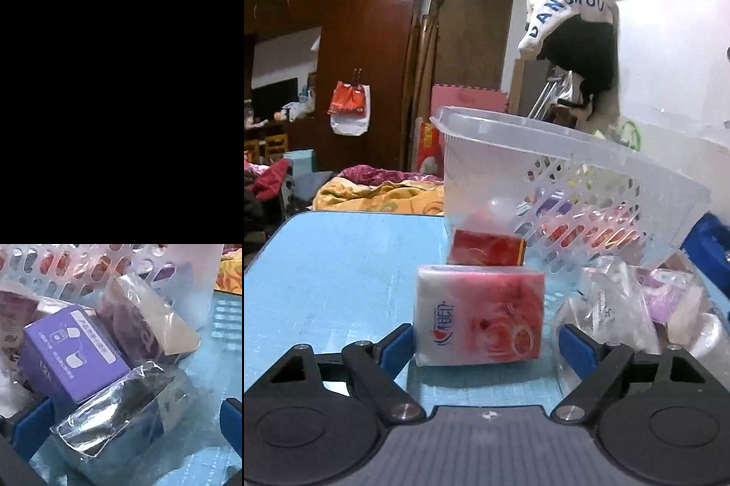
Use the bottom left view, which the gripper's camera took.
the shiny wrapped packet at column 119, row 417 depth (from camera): 0.127 metres
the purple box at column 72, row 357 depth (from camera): 0.139 metres
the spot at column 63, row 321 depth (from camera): 0.148 metres
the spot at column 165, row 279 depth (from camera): 0.237 metres
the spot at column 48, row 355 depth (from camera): 0.138 metres
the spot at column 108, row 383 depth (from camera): 0.136 metres
